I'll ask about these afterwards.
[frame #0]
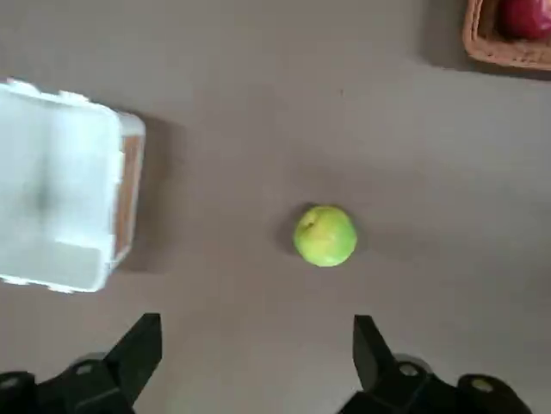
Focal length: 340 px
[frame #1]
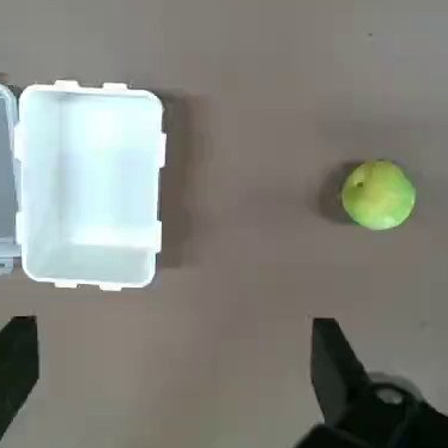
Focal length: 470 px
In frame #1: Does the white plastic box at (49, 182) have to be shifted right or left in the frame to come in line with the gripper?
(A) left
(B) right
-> (B) right
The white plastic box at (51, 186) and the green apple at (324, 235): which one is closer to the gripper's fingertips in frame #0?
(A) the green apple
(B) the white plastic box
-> (A) the green apple
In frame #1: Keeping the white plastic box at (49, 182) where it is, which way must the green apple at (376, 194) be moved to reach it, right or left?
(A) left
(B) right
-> (A) left
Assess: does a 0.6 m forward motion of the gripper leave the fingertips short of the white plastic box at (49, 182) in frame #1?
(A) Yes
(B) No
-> (B) No
